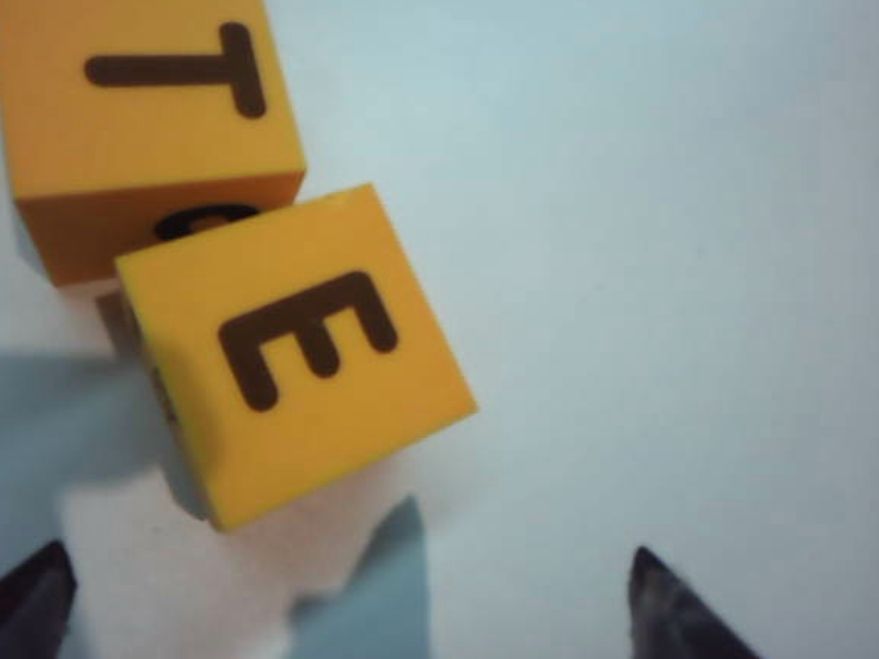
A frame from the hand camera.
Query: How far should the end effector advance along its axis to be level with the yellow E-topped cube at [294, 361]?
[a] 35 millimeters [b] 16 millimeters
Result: [a] 35 millimeters
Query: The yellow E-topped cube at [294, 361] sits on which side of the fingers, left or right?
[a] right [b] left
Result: [b] left
